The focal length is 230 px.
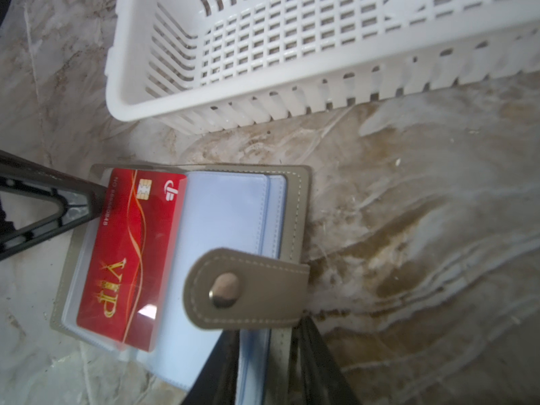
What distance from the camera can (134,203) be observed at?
0.130m

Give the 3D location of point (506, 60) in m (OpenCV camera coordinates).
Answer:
(0.080, -0.045, 0.076)

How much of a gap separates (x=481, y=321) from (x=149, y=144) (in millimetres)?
188

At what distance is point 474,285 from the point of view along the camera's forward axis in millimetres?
80

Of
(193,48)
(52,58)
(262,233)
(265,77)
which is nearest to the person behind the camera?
(265,77)

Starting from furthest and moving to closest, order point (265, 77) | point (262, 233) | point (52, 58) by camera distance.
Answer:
1. point (52, 58)
2. point (262, 233)
3. point (265, 77)

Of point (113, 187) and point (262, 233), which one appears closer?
point (262, 233)

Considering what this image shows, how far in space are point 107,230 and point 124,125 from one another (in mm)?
77

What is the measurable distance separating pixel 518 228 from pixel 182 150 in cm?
16.0

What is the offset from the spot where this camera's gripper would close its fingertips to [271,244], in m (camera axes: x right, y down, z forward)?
(0.000, -0.033, 0.007)

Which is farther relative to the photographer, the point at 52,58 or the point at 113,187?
the point at 52,58

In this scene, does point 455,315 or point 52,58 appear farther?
point 52,58

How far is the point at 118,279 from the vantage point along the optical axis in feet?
0.410

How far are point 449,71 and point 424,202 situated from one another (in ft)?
0.147

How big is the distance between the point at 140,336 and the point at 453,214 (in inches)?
5.92

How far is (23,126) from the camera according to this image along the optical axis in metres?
0.227

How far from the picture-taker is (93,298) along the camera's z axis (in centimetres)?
12.9

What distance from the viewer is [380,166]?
0.321ft

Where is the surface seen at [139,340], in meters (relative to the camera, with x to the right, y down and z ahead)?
(-0.067, 0.065, 0.116)

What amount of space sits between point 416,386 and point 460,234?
5.3cm

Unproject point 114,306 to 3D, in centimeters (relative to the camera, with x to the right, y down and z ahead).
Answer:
(-8.4, 5.2, 12.3)

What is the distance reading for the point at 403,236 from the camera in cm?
9.0

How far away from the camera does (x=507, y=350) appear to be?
74 millimetres

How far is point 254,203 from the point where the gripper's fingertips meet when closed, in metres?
0.052

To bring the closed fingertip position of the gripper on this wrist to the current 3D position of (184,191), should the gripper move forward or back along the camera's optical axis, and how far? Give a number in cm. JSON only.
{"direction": "forward", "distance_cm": 2.6}

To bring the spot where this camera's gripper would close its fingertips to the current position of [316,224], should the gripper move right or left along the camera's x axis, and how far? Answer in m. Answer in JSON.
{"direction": "right", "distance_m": 0.021}

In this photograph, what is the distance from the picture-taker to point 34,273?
7.01 inches
